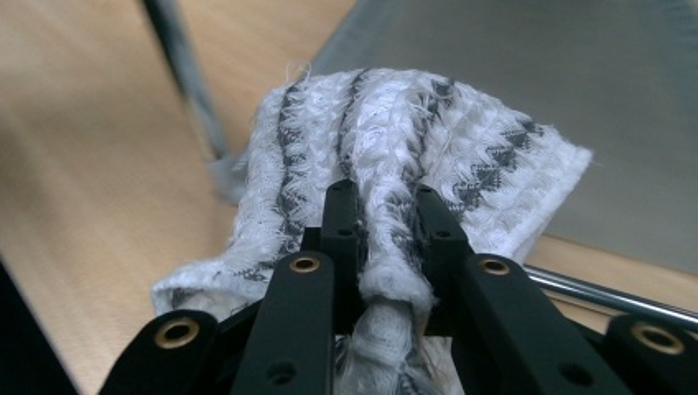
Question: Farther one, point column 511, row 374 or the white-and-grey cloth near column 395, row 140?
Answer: The white-and-grey cloth near column 395, row 140.

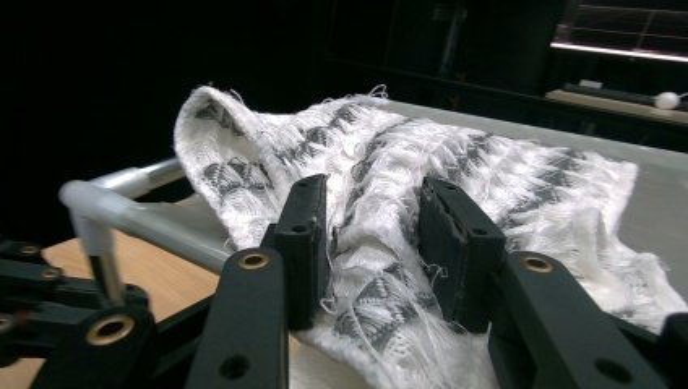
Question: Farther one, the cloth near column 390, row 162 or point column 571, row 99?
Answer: Point column 571, row 99.

